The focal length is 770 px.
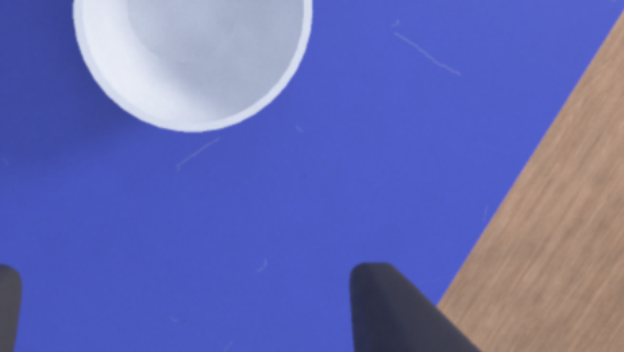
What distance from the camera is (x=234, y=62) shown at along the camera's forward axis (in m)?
0.29

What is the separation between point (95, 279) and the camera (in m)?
0.31

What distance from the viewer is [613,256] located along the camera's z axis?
1628mm

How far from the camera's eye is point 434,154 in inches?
13.45

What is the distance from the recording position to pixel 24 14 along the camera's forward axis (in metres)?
0.27

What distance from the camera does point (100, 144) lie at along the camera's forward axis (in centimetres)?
29.3

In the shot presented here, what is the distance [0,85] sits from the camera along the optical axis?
0.900 ft

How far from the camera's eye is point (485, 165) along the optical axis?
0.35 m

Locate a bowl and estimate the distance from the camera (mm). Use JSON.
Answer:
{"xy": [192, 8], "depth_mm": 285}
